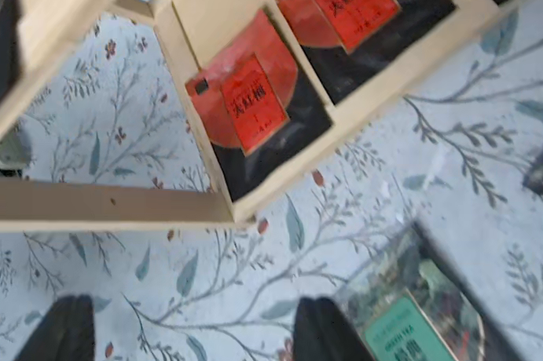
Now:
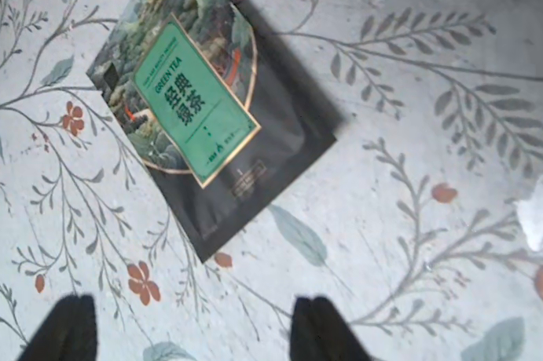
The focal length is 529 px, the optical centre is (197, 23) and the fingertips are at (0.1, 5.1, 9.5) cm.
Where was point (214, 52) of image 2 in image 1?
[445, 328]
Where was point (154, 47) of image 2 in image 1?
[387, 312]
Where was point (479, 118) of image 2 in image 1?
out of view
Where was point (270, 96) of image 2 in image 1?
out of view
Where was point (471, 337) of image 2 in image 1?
out of view
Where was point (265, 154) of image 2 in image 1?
out of view
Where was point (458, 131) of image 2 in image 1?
out of view
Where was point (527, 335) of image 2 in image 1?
out of view
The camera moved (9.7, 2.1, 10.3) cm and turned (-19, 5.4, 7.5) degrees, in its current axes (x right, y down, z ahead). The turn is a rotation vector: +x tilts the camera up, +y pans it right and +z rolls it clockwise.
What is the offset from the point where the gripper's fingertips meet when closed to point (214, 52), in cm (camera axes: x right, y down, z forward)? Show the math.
Match in image 1: (445, 328)
Lens distortion: small
Without the rotation = (445, 328) rotated by (19, -5.4, -7.5) degrees = (385, 93)
Disparity in x = 385 − 214 = 171 px
Pixels from centre = 385 − 197 = 188 px
Depth = (focal length × move right − pixels from centre × move ahead) ÷ disparity = (529 × 9.7 − 188 × 10.3) ÷ 171 = (5131.3 − 1936.4) ÷ 171 = 3194.9 ÷ 171 = 18.7 cm
Right of the camera = (x − centre x) × depth ÷ focal length = (214 − 197) × 18.7 ÷ 529 = 0.6 cm
Down from the camera = (y − centre y) × depth ÷ focal length = (52 − 23) × 18.7 ÷ 529 = 1.0 cm
From the fingertips = (right, down, depth) − fingertips = (0.6, 1.0, 18.7) − (0.1, 5.1, 9.5) = (0.5, -4.1, 9.2) cm
Between the fingers? no
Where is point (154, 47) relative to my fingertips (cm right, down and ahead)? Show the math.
Match in image 1: (387, 312)
Lens distortion: small
Without the rotation = (387, 312) rotated by (19, -5.4, -7.5) degrees = (336, 89)
Disparity in x = 336 − 154 = 182 px
Pixels from centre = 336 − 197 = 139 px
Depth = (focal length × move right − pixels from centre × move ahead) ÷ disparity = (529 × 9.7 − 139 × 10.3) ÷ 182 = (5131.3 − 1431.7) ÷ 182 = 3699.6 ÷ 182 = 20.3 cm
Right of the camera = (x − centre x) × depth ÷ focal length = (154 − 197) × 20.3 ÷ 529 = -1.7 cm
Down from the camera = (y − centre y) × depth ÷ focal length = (47 − 23) × 20.3 ÷ 529 = 0.9 cm
From the fingertips = (right, down, depth) − fingertips = (-1.7, 0.9, 20.3) − (0.1, 5.1, 9.5) = (-1.8, -4.2, 10.8) cm
Between the fingers? no
